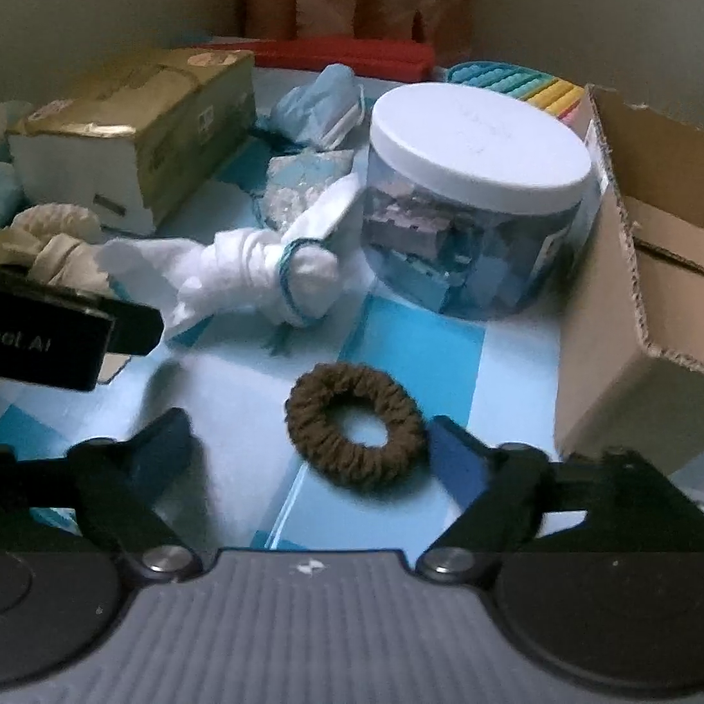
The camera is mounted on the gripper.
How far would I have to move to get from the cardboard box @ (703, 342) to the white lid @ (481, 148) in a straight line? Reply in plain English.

They're about 0.163 m apart.

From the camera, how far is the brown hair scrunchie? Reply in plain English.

Approximately 0.141 m.

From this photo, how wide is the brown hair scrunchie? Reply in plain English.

Around 0.047 m, I'd say.

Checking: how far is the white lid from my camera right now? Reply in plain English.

Close to 0.167 m.

